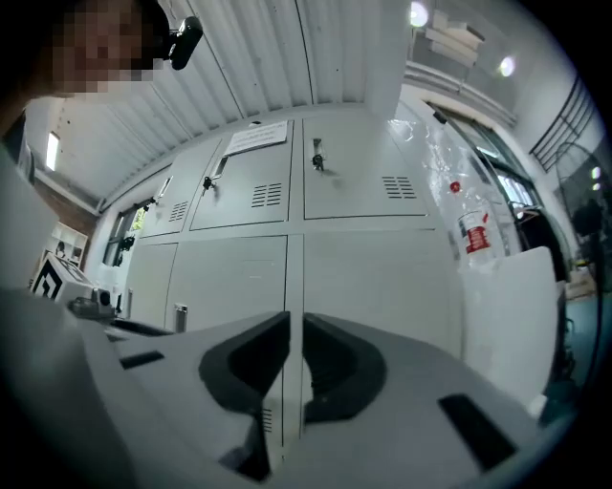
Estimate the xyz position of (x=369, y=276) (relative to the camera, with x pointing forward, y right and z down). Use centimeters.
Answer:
(21.7, 11.3, 5.3)

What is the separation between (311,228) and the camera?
26.2cm

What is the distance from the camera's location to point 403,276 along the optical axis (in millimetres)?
207

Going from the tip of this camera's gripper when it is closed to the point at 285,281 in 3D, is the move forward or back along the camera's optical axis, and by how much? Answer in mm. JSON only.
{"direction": "forward", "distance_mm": 131}

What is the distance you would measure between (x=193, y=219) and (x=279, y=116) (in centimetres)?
132.8

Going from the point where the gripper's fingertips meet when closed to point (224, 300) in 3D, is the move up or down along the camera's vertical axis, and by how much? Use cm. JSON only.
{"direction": "down", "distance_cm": 5.1}

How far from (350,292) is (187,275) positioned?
33.1 centimetres

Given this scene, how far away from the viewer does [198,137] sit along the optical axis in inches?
48.53

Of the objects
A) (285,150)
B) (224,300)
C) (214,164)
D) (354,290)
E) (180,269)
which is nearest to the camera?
(354,290)

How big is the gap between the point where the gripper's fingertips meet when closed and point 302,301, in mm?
121

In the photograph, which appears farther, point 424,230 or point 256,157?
point 256,157

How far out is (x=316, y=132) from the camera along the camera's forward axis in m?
0.367

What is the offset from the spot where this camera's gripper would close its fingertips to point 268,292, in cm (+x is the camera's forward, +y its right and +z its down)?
(12.7, -4.6, 2.9)

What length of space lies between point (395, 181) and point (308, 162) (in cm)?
20.5

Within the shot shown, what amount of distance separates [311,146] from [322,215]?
221mm

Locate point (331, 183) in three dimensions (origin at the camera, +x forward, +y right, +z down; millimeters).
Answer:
(291, 67, -128)

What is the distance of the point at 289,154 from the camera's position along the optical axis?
34.6 cm

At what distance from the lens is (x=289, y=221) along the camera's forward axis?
0.901ft

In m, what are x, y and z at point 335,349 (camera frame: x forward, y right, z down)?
(0.072, 0.021, 0.061)

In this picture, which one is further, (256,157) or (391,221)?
(256,157)

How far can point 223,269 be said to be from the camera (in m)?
0.261

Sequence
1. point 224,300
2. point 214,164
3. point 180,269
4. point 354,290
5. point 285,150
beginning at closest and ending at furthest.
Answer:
point 354,290
point 224,300
point 180,269
point 285,150
point 214,164

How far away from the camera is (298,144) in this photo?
35.5cm

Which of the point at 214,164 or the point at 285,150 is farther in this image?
the point at 214,164

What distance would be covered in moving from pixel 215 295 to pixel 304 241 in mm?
198

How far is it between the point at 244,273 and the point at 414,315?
0.983ft

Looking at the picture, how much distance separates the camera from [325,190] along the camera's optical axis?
28.7 centimetres
